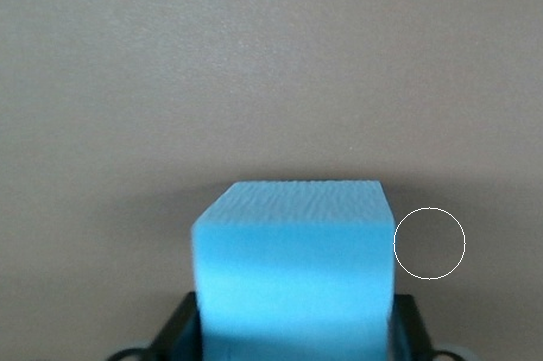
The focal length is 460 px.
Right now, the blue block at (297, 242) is 4.2 cm from the gripper tips.
